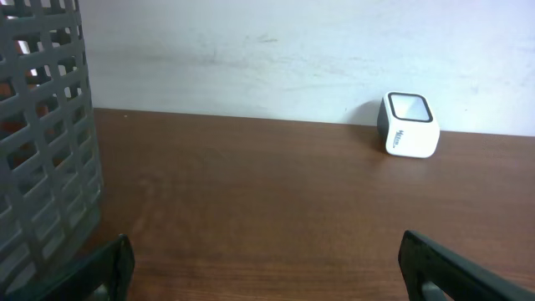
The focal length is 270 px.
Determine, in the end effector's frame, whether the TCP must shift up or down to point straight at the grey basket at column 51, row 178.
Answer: Go down.
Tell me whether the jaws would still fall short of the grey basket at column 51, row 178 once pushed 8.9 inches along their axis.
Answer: No
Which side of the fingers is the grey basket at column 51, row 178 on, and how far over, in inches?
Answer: About 7.1 inches to the left.
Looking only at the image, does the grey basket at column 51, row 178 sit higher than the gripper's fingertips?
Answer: Yes.
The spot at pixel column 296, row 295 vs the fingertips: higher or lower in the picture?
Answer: The spot at pixel column 296, row 295 is lower in the picture.
